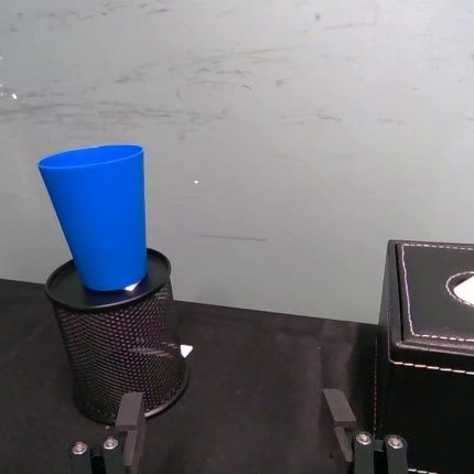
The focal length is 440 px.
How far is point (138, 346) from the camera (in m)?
0.28
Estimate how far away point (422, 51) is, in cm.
49.2
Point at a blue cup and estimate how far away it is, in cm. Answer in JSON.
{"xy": [95, 184], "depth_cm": 23.8}
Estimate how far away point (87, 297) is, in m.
0.27
